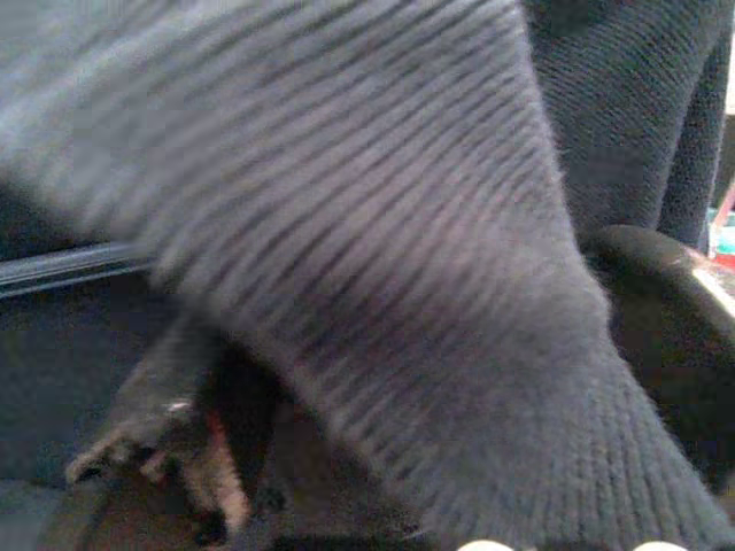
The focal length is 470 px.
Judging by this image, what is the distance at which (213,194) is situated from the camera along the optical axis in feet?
0.204

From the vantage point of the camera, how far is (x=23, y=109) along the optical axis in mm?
64

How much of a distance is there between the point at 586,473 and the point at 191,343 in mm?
51

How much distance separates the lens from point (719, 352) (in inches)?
2.43

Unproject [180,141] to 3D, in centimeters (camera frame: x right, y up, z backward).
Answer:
(-2.6, 1.8, -6.4)

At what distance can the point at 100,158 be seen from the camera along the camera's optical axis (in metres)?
0.064

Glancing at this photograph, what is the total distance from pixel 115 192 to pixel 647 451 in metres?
0.075

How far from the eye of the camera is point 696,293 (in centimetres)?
6.1

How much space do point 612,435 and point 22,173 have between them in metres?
0.084

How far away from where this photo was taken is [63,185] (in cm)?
6.3

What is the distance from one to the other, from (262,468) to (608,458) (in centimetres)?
4.3

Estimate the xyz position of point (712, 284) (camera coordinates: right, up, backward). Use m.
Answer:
(0.045, -0.002, -0.061)

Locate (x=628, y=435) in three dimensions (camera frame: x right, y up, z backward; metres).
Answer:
(0.031, -0.020, -0.055)

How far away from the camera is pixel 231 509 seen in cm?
5.7

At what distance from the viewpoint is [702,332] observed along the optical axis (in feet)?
0.199

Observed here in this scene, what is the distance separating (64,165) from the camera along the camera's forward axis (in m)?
0.063
